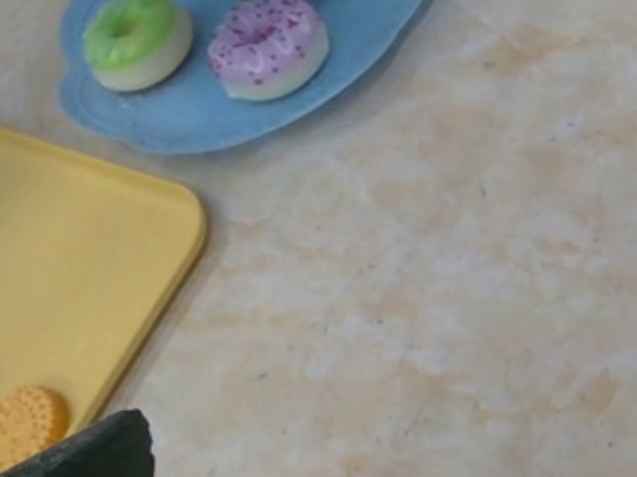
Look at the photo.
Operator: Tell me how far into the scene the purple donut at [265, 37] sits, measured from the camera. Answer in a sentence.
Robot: Relative to the camera, the purple donut at [265, 37] sits at a depth of 494 millimeters.
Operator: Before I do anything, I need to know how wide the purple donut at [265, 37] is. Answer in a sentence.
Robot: From the image, the width of the purple donut at [265, 37] is estimated at 65 millimeters.
